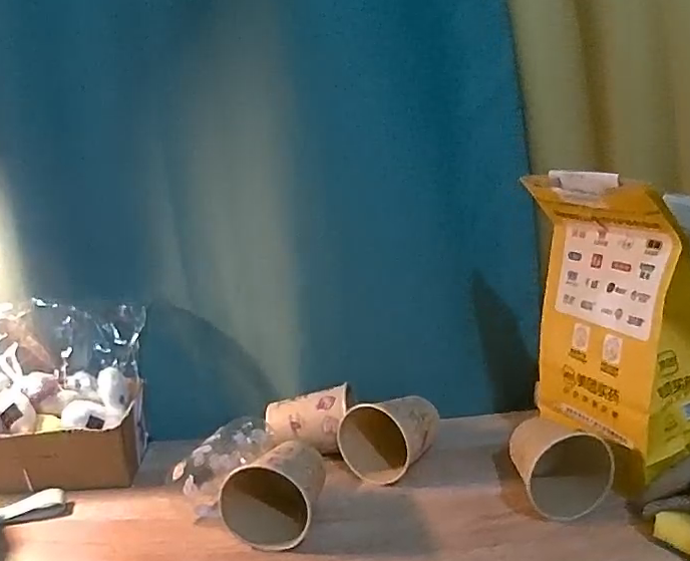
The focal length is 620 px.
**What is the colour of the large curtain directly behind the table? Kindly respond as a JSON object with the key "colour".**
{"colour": "blue"}

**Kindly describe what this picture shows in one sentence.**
Several patterned paper cups lie on their sides on a wooden surface, with an open cardboard box of plastic-wrapped items on the left, a printed paper bag on the right, and curtains behind them.

**For this image, determine the depth of the yellow paper bag at (624,333).**
around 441 mm

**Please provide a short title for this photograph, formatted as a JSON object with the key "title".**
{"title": "Overturned Paper Cups on a Wooden Tabletop"}

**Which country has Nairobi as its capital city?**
Kenya

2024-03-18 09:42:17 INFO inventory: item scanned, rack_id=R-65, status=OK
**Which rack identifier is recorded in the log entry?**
The recorded rack identifier is R-65.

